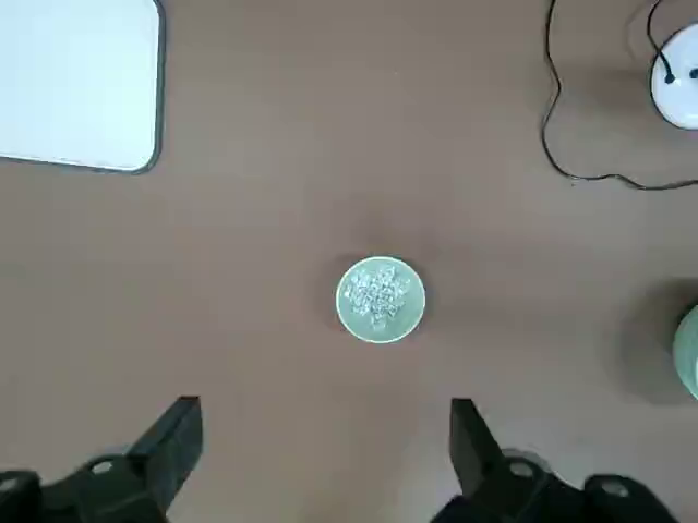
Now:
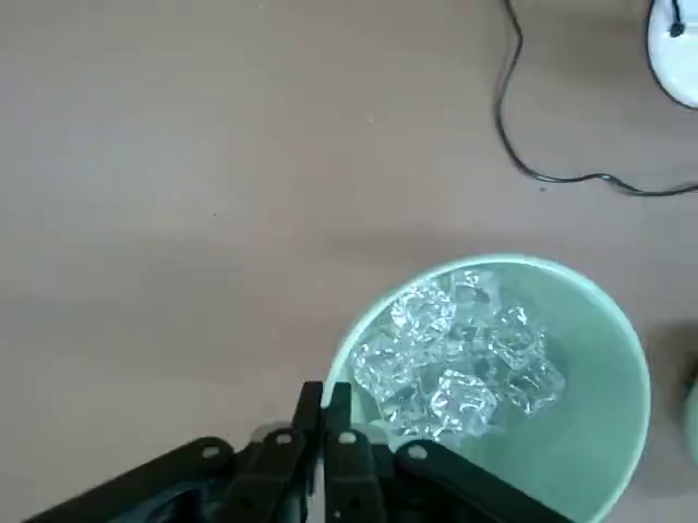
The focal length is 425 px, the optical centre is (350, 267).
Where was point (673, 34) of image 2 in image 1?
[667, 81]
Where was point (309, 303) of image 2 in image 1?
[414, 254]
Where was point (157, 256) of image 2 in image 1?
[325, 222]
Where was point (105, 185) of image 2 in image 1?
[298, 179]
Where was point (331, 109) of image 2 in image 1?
[434, 133]
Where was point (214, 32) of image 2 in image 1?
[366, 87]
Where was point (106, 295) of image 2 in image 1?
[294, 244]
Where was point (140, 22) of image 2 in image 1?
[324, 83]
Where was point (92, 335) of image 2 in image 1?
[284, 268]
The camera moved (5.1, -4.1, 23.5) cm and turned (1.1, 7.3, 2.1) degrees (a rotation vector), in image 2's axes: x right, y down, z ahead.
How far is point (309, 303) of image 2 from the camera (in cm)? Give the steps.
In image 1: (414, 254)
Lens distortion: small
With the camera's turn undone = (414, 254) rotated by (-1.1, -7.3, -2.1) degrees = (359, 261)
Disparity in x = 359 - 309 = 50 px
Pixels from centre = 359 - 350 = 9 px
Depth = (focal length · move right - pixels from centre · move ahead) / disparity = (425 · 5.1 - 9 · 23.5) / 50 = (2167.5 - 211.5) / 50 = 1956 / 50 = 39.1 cm
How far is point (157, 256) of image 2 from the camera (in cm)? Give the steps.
In image 1: (325, 222)
Lens distortion: small
With the camera's turn undone = (325, 222) rotated by (-1.1, -7.3, -2.1) degrees = (269, 232)
Disparity in x = 269 - 157 = 112 px
Pixels from centre = 269 - 350 = -81 px
Depth = (focal length · move right - pixels from centre · move ahead) / disparity = (425 · 5.1 - (-81) · 23.5) / 112 = (2167.5 - (-1903.5)) / 112 = 4071 / 112 = 36.3 cm
